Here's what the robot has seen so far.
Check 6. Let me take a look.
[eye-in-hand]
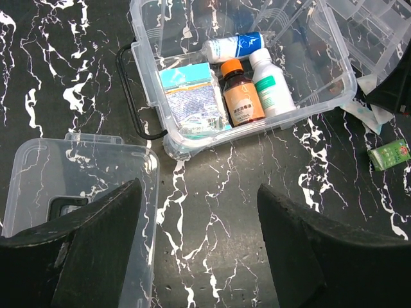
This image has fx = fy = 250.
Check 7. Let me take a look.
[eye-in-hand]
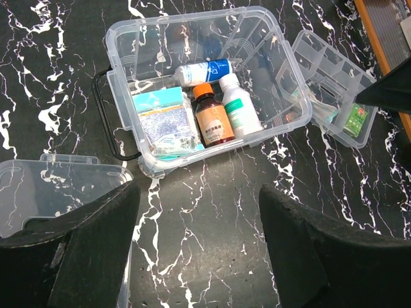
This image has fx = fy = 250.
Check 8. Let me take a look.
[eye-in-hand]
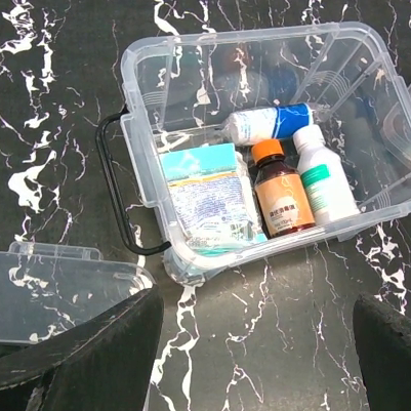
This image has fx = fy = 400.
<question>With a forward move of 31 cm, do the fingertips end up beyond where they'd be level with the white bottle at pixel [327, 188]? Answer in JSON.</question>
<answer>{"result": true}</answer>
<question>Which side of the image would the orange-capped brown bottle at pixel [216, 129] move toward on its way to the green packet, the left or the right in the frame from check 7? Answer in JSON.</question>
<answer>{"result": "right"}</answer>
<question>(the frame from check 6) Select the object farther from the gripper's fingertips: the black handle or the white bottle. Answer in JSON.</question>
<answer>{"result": "white bottle"}</answer>
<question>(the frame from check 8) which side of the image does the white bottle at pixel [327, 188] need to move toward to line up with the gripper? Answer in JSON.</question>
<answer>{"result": "left"}</answer>
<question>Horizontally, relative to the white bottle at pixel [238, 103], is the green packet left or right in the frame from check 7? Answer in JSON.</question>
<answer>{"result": "right"}</answer>
